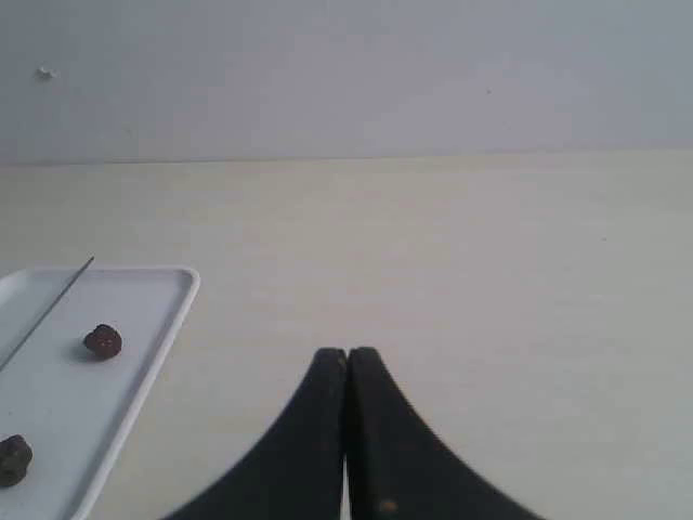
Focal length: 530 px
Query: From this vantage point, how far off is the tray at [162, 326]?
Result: 42.8 centimetres
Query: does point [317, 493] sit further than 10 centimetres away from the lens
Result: no
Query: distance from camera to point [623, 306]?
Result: 42.6 centimetres
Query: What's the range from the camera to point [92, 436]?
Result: 34.5 centimetres
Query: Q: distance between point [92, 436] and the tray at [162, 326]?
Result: 10.1 centimetres
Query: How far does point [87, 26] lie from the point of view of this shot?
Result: 63.9 centimetres
